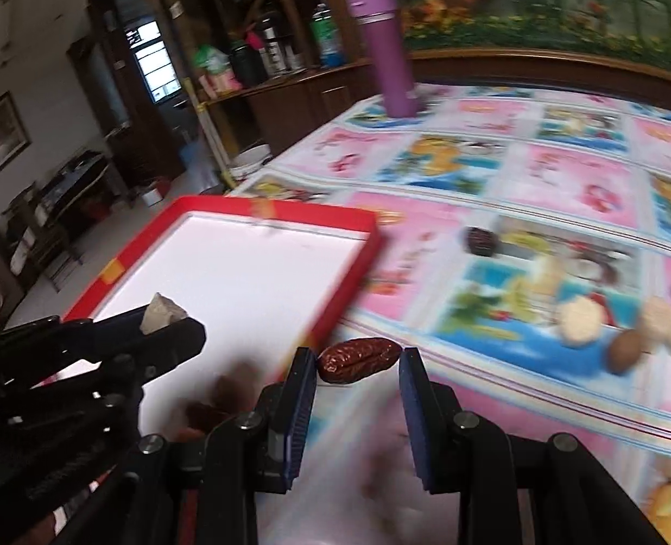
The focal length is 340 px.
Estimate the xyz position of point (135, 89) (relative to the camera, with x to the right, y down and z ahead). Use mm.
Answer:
(-2145, -1906, 2668)

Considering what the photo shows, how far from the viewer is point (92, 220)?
3335mm

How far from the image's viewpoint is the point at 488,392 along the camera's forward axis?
15.0cm

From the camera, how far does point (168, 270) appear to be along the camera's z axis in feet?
1.02

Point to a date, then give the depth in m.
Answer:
(360,361), 0.120 m

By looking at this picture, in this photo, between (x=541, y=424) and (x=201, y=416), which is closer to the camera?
(x=541, y=424)

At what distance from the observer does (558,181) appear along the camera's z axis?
252 mm

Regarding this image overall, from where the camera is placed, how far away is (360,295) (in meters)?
0.23

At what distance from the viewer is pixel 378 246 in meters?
0.25

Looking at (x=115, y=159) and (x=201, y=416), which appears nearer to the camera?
(x=201, y=416)

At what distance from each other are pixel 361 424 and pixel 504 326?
0.322 feet

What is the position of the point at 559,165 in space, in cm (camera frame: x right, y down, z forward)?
(22.5, -10.9, 27.0)

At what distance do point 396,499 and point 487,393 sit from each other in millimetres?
70

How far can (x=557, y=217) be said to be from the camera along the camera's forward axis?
8.72 inches

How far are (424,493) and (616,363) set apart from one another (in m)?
0.12

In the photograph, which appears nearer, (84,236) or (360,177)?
(360,177)

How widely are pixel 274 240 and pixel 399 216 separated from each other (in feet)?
0.37

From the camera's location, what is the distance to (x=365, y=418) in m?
0.16
